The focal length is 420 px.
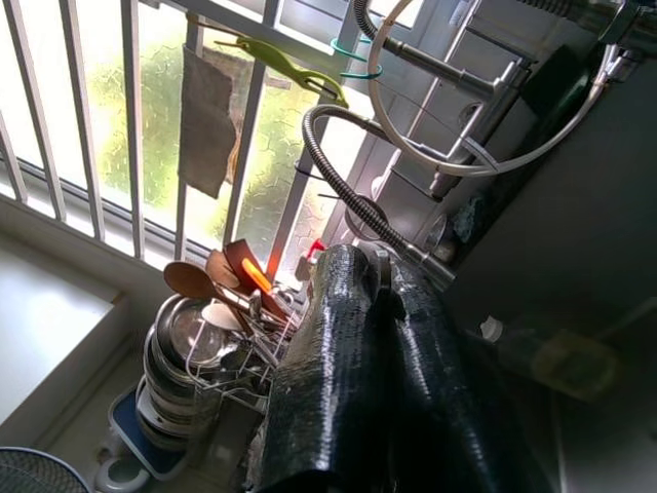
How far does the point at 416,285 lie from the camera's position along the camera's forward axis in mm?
75

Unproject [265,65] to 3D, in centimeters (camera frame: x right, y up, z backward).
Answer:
(-8.8, 24.4, -56.5)

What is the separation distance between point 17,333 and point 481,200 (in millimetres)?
932

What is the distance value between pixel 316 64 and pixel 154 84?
34.9 cm

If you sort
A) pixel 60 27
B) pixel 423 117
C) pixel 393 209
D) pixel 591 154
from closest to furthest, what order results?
pixel 591 154
pixel 423 117
pixel 393 209
pixel 60 27

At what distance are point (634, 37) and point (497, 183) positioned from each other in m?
0.26

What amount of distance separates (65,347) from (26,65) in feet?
1.81

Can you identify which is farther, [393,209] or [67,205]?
[67,205]

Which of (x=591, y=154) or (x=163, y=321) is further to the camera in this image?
(x=163, y=321)

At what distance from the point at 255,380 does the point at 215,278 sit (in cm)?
19.7

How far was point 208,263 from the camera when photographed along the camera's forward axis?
77.1cm

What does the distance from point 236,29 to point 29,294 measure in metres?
0.76

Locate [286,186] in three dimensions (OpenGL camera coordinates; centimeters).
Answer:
(-7.7, 10.1, -75.5)

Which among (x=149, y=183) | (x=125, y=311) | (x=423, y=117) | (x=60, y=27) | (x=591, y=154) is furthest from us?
(x=125, y=311)

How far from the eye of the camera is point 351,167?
693 millimetres

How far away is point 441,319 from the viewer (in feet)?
0.21

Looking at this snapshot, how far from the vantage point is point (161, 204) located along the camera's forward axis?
34.21 inches

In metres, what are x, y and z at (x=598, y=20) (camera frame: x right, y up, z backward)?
(0.168, 0.138, -0.253)

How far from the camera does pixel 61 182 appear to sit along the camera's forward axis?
888 mm

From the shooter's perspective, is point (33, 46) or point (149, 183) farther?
point (149, 183)

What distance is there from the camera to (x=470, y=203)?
0.52 m

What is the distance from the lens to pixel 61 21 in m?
0.66

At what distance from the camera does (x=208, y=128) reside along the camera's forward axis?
2.137 ft
